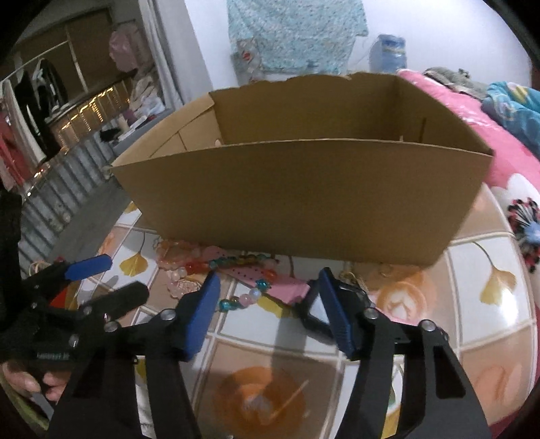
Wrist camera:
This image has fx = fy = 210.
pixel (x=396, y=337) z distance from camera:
6.2 centimeters
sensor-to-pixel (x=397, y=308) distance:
12.7 centimeters
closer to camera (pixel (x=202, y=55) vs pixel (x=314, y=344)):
pixel (x=314, y=344)
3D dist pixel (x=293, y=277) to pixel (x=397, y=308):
9.1 centimeters
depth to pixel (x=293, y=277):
17.0 centimeters
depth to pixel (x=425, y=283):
13.0 centimeters
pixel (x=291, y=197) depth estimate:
13.0 centimeters
